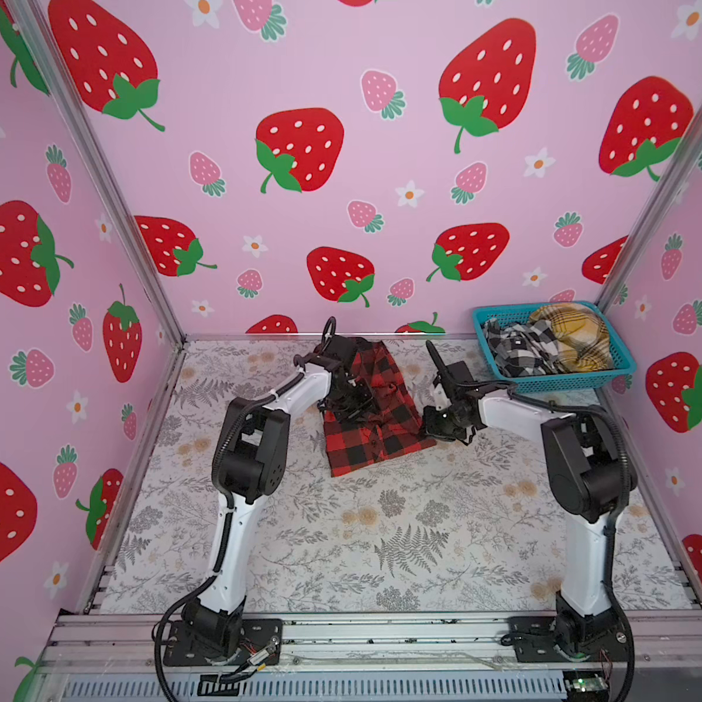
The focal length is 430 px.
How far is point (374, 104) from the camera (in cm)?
81.9
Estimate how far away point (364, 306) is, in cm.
119.5
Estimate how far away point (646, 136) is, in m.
0.865
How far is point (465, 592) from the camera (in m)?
0.808
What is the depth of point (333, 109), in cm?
82.7
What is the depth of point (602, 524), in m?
0.574
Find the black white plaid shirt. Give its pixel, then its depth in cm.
(530, 348), 107.7 cm
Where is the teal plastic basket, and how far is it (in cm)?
(559, 346), 110.4 cm
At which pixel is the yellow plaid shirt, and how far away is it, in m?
(583, 341), 1.092 m
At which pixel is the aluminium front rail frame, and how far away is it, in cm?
(92, 656), 74.0 cm
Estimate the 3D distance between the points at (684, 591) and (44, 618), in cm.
119.0
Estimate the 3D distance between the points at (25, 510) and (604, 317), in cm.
134.0
